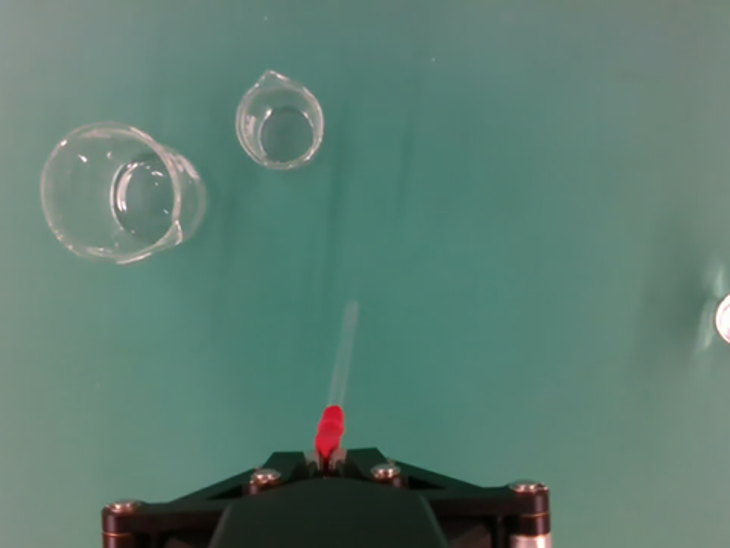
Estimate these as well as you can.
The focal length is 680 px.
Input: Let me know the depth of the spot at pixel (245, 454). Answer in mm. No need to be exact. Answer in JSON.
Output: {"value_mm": 555}
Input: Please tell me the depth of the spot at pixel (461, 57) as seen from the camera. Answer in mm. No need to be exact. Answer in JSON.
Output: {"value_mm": 531}
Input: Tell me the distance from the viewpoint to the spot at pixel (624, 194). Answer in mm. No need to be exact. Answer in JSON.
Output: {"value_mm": 545}
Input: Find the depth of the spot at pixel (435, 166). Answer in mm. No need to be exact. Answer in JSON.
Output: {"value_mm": 538}
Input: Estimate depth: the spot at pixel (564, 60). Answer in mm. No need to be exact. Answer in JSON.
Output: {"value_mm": 534}
